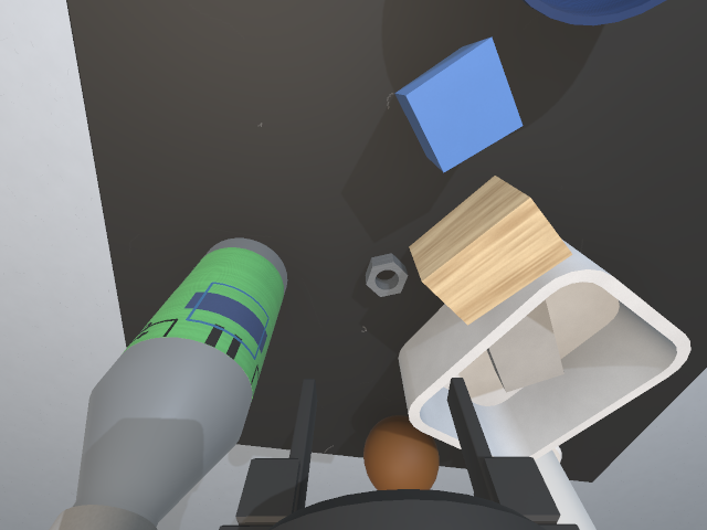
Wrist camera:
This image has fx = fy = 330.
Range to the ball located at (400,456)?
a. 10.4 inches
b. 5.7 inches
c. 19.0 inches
a.
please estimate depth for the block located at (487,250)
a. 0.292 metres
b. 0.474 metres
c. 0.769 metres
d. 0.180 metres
d.
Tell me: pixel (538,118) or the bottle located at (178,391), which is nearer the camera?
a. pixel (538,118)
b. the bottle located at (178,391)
b.
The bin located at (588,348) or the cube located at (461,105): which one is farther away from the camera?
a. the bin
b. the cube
a.
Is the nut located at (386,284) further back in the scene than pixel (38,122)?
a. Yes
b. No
b.
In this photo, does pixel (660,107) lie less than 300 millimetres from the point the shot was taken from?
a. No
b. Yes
b.
